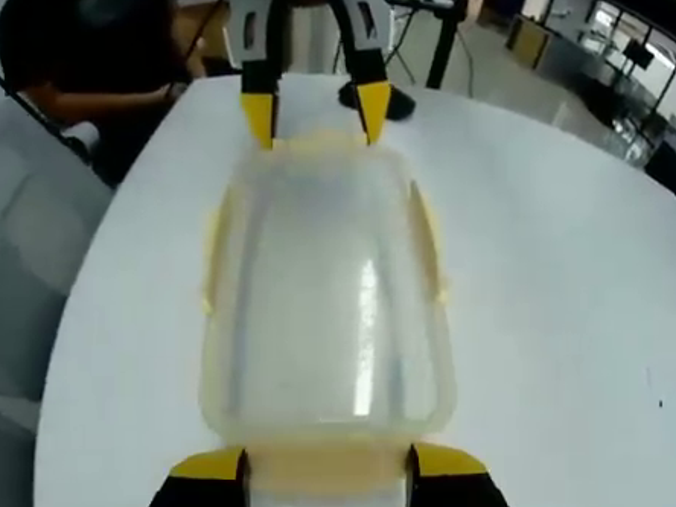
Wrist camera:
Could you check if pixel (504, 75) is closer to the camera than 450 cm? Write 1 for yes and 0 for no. 1
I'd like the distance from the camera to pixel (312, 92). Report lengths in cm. Looks like 41.2 cm.
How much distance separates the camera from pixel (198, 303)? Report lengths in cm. Its depth is about 21.2 cm.
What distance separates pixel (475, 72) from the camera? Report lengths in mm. Estimated at 2755 mm.
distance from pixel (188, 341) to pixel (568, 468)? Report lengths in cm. They're about 30.2 cm apart.
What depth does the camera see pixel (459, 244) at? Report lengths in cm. About 27.0 cm from the camera.
